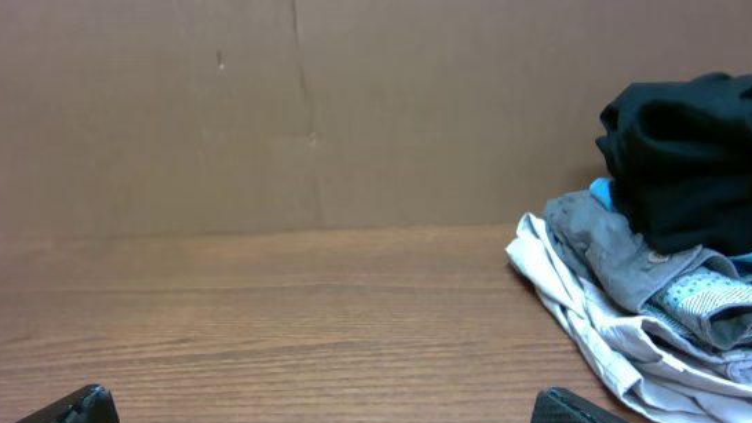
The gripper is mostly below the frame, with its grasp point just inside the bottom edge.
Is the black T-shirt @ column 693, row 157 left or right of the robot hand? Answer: right
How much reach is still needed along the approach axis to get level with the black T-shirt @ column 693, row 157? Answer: roughly 21.4 centimeters
